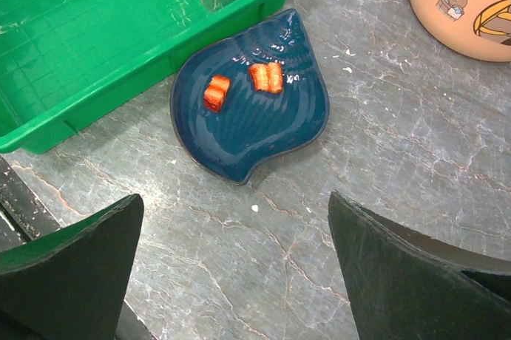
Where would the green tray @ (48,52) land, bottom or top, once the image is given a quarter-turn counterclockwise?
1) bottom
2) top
1)

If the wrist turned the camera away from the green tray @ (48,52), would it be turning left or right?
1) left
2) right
2)

